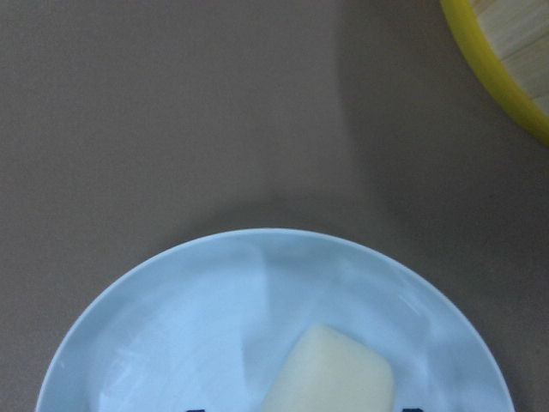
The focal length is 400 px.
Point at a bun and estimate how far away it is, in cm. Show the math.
Position in the image: (330, 374)
Opposite edges: (283, 368), (390, 368)
Apparent size = 390 − 283 = 107 px
True size ≈ 3.9 cm
Distance = focal length × true size ÷ apparent size = 400 × 3.9 ÷ 107 = 14.6 cm
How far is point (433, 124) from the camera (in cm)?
16.0
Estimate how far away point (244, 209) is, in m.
0.165
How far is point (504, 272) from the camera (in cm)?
16.2
